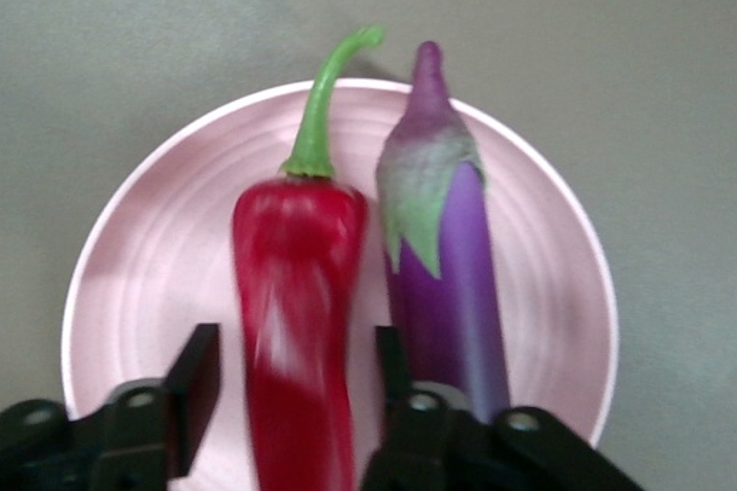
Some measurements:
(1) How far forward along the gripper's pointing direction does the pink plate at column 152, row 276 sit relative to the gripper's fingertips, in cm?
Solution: Roughly 4.1 cm.
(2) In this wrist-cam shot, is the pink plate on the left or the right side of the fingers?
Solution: Left.
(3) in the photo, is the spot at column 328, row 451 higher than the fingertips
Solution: No.
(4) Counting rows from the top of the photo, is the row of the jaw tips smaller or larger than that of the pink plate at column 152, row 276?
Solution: Larger.
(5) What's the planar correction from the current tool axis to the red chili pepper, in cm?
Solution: 0.1 cm to the right / 4.5 cm up.
